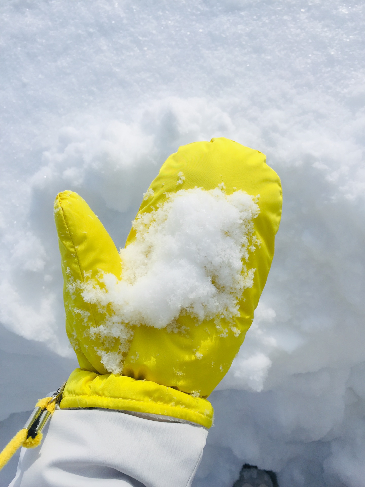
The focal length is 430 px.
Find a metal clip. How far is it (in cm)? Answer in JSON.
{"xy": [42, 415], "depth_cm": 34.5}
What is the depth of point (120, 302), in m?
0.357
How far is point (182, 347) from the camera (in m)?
0.360
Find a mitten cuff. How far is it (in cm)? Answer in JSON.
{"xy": [133, 396], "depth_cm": 33.7}
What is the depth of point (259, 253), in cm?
38.6
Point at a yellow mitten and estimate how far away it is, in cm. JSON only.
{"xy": [169, 282], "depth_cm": 35.5}
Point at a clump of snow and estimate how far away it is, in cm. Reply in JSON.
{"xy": [179, 265], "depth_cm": 36.2}
